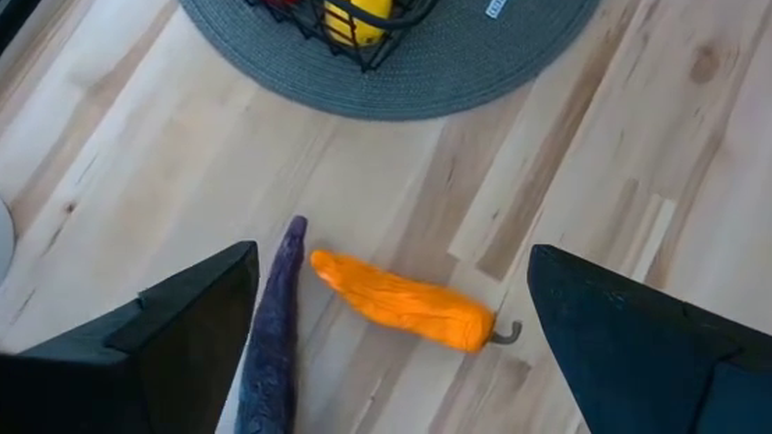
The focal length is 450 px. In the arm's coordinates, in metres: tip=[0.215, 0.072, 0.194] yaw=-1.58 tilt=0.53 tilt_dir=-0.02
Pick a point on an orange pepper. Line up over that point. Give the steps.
Orange pepper: pixel (400, 300)
Going straight down, the gripper lands at: (377, 270)
Offset right in the picture ≈ 0.015 m
Offset up in the picture ≈ -0.019 m
Picture right, in the arm's axes = (cos(yaw), sin(yaw)) = (cos(-1.58), sin(-1.58)) = (-0.009, -1.000)
Picture up, in the arm's axes = (-sin(yaw), cos(yaw)) = (1.000, -0.009)
Move = offset right * picture right + offset up * picture up = 0.015 * (-0.009, -1.000) + (-0.019) * (1.000, -0.009) = (-0.019, -0.015) m
Goal = tip + move = (0.215, 0.072) + (-0.019, -0.015) = (0.196, 0.057) m
Length of the move = sqrt((-0.019)^2 + (-0.015)^2) = 0.024 m
Lined up before the move (within 0.02 m)? 0.024 >= 0.02, so no
